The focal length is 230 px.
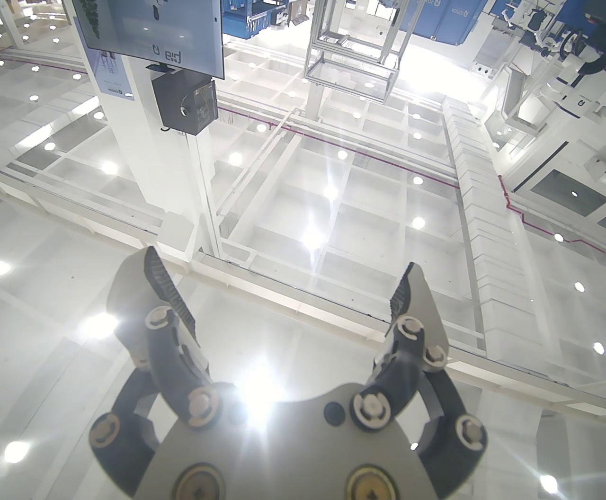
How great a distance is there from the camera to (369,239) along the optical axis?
3555mm

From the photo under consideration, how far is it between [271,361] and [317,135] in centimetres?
413.3

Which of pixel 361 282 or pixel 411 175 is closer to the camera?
pixel 361 282

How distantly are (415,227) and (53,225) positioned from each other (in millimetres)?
5737

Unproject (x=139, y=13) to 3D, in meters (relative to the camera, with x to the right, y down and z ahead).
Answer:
(-0.727, -1.138, 0.960)

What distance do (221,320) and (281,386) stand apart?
3.741 feet

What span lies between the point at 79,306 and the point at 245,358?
2233mm

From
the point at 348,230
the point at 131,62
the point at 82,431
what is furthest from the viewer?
the point at 348,230

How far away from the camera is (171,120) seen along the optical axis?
1402mm

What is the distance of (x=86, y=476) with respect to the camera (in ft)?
6.45

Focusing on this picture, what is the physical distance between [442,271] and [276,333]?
8.861 feet

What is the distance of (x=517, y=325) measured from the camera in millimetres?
2469

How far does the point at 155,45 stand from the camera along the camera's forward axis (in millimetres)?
1046

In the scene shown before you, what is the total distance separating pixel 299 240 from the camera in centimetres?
338.0

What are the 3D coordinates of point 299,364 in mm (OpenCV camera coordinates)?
(106, 1420, 2832)

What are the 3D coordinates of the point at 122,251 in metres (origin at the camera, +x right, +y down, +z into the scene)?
(-2.383, -0.006, 3.108)

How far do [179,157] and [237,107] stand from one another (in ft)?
11.02

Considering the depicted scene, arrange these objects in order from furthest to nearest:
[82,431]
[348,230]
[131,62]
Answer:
[348,230] > [82,431] > [131,62]

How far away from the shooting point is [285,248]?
131.10 inches

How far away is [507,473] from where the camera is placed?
201.3 centimetres

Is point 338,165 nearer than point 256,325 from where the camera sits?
No

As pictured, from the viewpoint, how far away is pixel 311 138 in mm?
4500

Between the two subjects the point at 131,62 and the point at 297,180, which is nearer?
the point at 131,62
